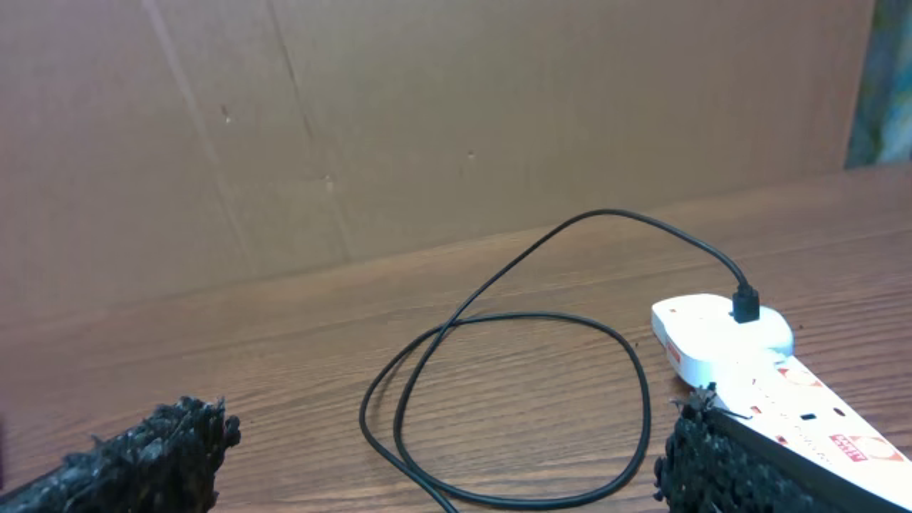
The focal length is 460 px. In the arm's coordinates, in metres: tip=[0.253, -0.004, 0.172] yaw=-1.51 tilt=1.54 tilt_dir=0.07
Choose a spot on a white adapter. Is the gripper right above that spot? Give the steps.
White adapter: pixel (714, 344)
Where the gripper would land: below the image
Gap right in the image ≈ 0.140 m
Gap up in the image ≈ 0.166 m
Image right, in the arm's axes = (cos(yaw), sin(yaw)) = (cos(-1.51), sin(-1.51)) = (0.061, -0.998)
Image up, in the arm's axes = (-sin(yaw), cos(yaw)) = (0.998, 0.061)
Move = gap right × image right + gap up × image up = 0.140 × (0.061, -0.998) + 0.166 × (0.998, 0.061) = (0.174, -0.130) m
Target = tip + move = (0.253, -0.004) + (0.174, -0.130) = (0.427, -0.134) m
Distance to move = √(0.174² + (-0.130)²) = 0.217 m
Lined up (within 0.02 m)? 0.217 ≥ 0.02, so no
